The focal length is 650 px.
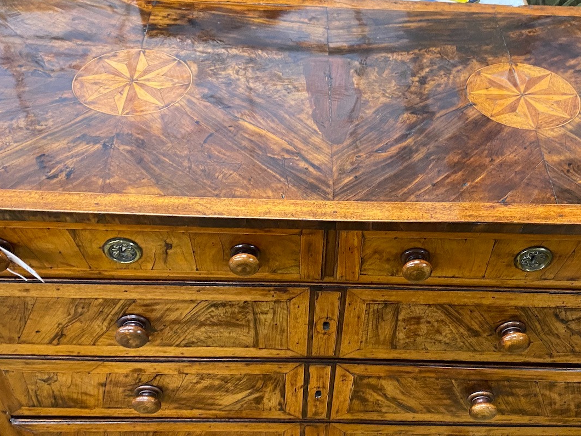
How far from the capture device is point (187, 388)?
1.19 meters

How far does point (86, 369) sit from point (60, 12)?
639 mm

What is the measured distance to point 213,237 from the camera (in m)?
0.92

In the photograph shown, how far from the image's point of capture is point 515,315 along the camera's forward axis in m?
1.03

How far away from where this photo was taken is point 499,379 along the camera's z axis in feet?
3.75

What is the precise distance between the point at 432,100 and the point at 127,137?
1.58 ft

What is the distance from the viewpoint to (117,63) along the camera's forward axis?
1114 mm

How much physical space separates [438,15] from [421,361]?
652mm

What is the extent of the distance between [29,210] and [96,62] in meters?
0.35

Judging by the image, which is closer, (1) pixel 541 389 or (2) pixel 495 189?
(2) pixel 495 189

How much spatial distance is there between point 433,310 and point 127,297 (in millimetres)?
480

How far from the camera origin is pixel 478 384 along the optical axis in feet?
3.79

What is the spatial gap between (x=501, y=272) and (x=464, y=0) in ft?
4.04

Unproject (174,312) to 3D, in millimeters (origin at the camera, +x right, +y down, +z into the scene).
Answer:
(-184, 151, 1042)

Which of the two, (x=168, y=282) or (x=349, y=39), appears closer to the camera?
(x=168, y=282)

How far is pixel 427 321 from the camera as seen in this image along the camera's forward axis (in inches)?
41.2

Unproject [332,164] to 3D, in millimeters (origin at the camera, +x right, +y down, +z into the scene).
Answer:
(62, -76, 938)

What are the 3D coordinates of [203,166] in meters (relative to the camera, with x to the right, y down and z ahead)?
(-0.12, -0.07, 0.94)

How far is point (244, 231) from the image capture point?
900 millimetres

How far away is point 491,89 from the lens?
1082 millimetres

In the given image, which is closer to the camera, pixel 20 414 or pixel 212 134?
pixel 212 134
